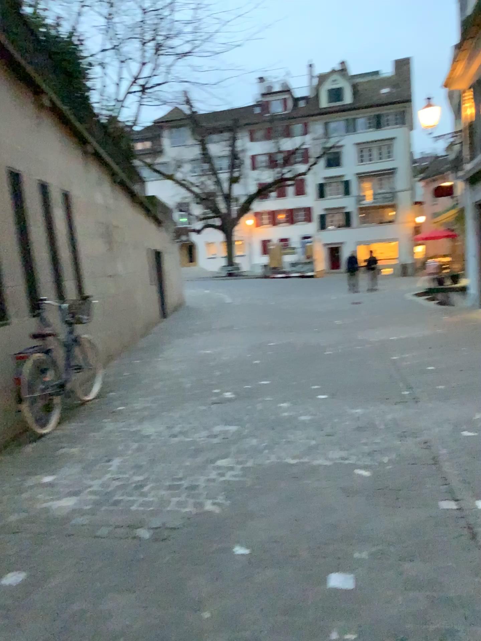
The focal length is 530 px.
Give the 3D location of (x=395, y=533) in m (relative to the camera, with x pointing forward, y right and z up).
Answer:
(2.70, 0.79, -1.12)

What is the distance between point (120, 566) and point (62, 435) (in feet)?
7.10

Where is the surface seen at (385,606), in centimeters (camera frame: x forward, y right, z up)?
(214, 59, -118)

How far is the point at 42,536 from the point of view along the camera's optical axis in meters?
2.77

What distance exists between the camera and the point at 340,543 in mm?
2617

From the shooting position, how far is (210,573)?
2.40 meters

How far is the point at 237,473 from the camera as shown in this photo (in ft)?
11.6

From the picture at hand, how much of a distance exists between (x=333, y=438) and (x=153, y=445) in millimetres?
1401

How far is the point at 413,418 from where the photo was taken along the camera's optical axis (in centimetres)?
455

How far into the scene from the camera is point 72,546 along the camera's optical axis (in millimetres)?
2666

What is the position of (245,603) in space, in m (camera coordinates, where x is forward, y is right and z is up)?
(2.18, 0.02, -1.19)

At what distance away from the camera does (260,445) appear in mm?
4035

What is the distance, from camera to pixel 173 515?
297cm

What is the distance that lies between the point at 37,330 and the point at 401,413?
10.9 feet

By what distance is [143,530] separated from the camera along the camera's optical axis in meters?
2.81

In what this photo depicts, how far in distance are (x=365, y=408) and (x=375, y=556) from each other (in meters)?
2.44
